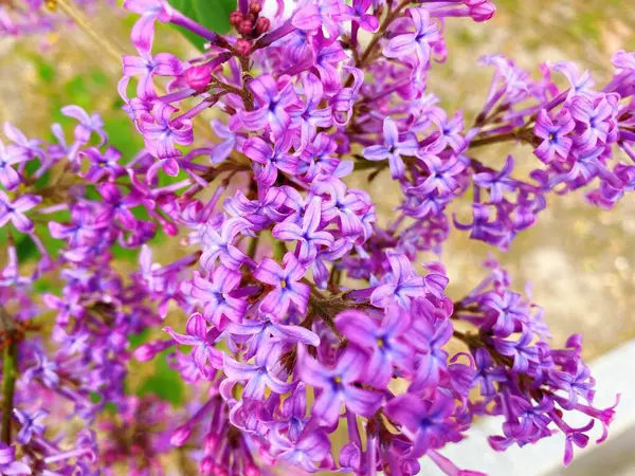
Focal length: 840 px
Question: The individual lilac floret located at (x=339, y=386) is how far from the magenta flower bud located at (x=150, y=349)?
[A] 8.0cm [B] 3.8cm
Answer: A

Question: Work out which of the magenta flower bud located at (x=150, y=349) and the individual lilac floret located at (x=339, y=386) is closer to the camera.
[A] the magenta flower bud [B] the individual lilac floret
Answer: B

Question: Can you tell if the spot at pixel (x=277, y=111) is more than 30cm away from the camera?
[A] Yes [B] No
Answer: B

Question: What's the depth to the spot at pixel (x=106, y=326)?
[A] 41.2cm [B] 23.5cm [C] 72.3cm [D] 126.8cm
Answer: B

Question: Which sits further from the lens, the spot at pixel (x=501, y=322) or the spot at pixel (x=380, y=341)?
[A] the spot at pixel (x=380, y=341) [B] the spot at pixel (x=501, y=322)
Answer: B

